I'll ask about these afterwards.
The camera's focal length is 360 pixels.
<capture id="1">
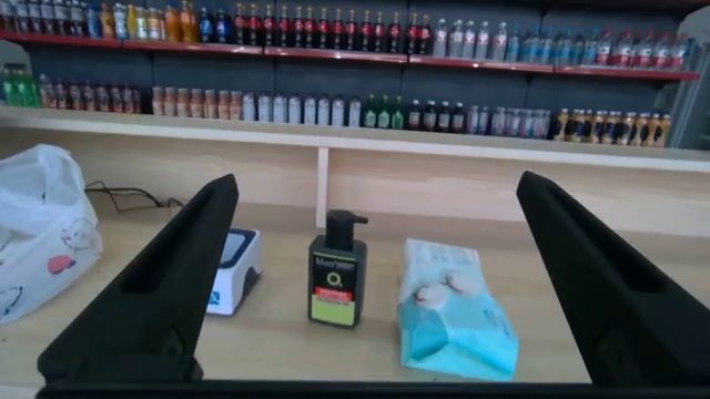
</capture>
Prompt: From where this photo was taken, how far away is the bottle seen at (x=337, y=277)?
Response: Approx. 374mm.

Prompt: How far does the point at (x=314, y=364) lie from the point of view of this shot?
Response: Approx. 374mm.

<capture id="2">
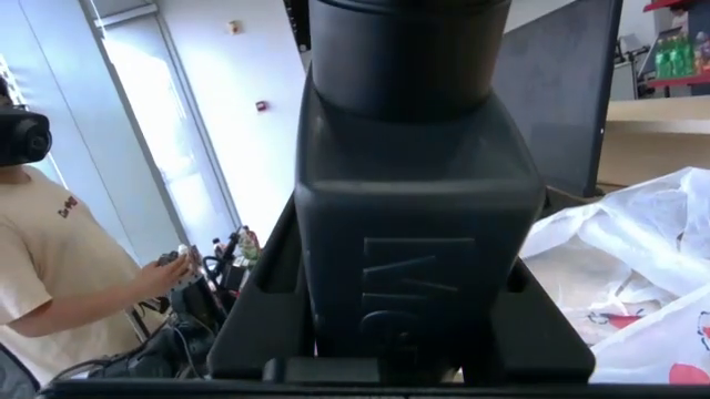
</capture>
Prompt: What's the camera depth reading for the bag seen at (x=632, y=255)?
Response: Approx. 464mm.

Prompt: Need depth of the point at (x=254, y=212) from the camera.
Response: Approx. 3701mm.

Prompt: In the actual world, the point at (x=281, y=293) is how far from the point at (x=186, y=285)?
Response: Approx. 521mm.

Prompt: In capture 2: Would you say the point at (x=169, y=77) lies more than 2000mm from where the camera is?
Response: Yep.

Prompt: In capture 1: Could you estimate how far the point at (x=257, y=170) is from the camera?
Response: Approx. 747mm.

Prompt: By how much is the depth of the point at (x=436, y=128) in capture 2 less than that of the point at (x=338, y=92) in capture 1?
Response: 2138mm.

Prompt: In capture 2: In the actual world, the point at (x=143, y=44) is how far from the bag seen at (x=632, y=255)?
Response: Approx. 3835mm.

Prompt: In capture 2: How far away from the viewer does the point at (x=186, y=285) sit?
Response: Approx. 535mm.

